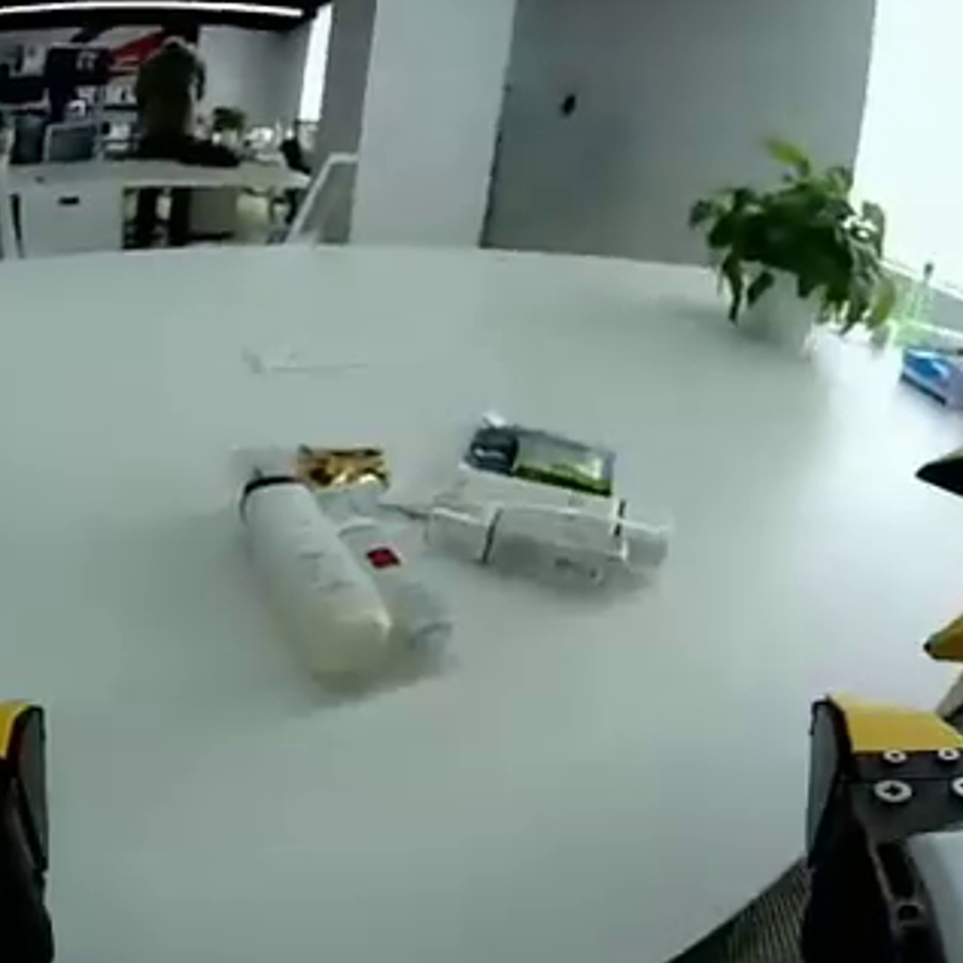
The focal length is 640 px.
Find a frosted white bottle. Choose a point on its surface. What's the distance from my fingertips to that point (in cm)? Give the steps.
Where the fingertips would meet: at (416, 666), depth ≈ 12.4 cm
Frosted white bottle: at (332, 603), depth ≈ 29.0 cm
Ahead = object depth - fingertip depth = 29.0 - 12.4 = 16.6 cm
Right of the fingertips ≈ -4.2 cm
Down from the fingertips ≈ 3.5 cm
Distance = √(ahead² + right² + down²) = √(16.6² + (-4.2)² + 3.5²) = 17.5 cm
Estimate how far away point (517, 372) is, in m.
0.700
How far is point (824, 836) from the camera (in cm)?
7.0
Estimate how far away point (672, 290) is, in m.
1.297
